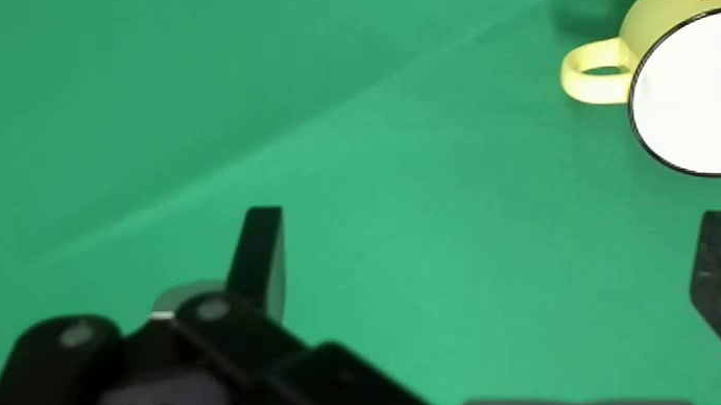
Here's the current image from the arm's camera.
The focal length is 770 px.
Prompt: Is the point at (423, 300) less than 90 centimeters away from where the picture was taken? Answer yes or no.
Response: yes

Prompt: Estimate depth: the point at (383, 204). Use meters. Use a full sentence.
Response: Measured from the camera, the point at (383, 204) is 0.552 meters away.

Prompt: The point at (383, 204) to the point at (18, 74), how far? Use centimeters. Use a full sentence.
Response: The point at (383, 204) and the point at (18, 74) are 27.8 centimeters apart.

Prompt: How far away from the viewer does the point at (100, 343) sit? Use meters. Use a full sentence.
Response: The point at (100, 343) lies at roughly 0.106 meters from the camera.

